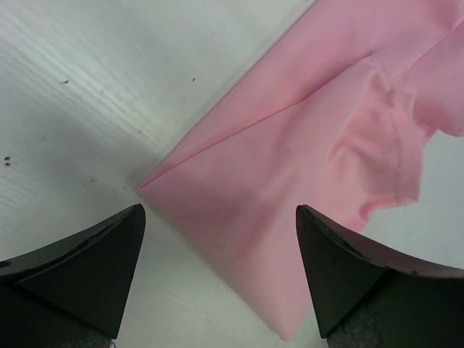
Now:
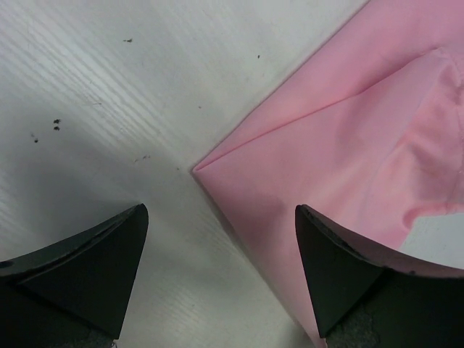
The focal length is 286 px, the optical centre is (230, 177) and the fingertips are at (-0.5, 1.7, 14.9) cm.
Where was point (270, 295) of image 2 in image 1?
[230, 292]
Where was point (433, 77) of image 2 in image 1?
[363, 85]
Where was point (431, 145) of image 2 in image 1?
[370, 146]
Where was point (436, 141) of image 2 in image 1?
[374, 142]
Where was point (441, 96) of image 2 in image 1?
[375, 101]
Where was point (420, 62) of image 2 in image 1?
[350, 72]
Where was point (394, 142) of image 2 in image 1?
[329, 146]
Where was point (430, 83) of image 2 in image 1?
[359, 91]
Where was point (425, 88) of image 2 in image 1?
[355, 96]
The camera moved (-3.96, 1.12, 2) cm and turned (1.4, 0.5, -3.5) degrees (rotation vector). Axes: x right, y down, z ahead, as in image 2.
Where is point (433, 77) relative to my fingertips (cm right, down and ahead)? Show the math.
Match in image 1: (363, 85)
Lens distortion: small
With the camera's turn undone = (363, 85) rotated by (-1.4, -0.5, 3.5) degrees = (364, 101)
Shift in x = 364 - 433 = -69 px
Pixels from centre = 364 - 230 = 134 px
Depth = (focal length × move right - pixels from centre × move ahead) / shift = (286 × (-3.96) - 134 × 2) / (-69) = (-1132.56 - 268) / (-69) = -1400.56 / (-69) = 20.3 cm
Right of the camera ≈ 14.7 cm
Down from the camera ≈ -7.2 cm
From the fingertips = (right, down, depth) - fingertips = (14.7, -7.2, 20.3) - (-0.5, 1.7, 14.9) = (15.2, -8.9, 5.4) cm
Between the fingers? no
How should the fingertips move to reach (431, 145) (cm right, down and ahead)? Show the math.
Match in image 1: (370, 146)
Lens distortion: small
With the camera's turn undone = (370, 146) rotated by (-1.4, -0.5, 3.5) degrees = (368, 162)
Shift in x = 368 - 431 = -63 px
Pixels from centre = 368 - 230 = 138 px
Depth = (focal length × move right - pixels from centre × move ahead) / shift = (286 × (-3.96) - 138 × 2) / (-63) = (-1132.56 - 276) / (-63) = -1408.56 / (-63) = 22.4 cm
Right of the camera ≈ 15.9 cm
Down from the camera ≈ -2.5 cm
From the fingertips = (right, down, depth) - fingertips = (15.9, -2.5, 22.4) - (-0.5, 1.7, 14.9) = (16.4, -4.2, 7.5) cm
Between the fingers? no
